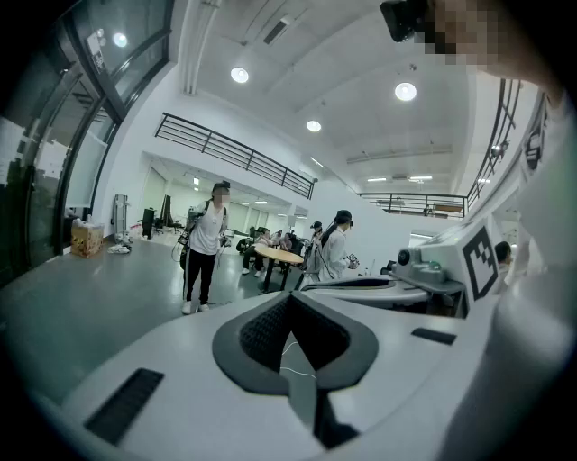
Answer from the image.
Q1. What's nearer the camera in this picture, point [256, 149] or point [231, 268]?
A1. Point [231, 268]

Q2. What's nearer the camera in this picture, point [250, 251] or point [239, 293]?
A2. Point [239, 293]

Q3. What's nearer the camera in this picture, point [170, 198] or point [249, 271]?
A3. Point [249, 271]

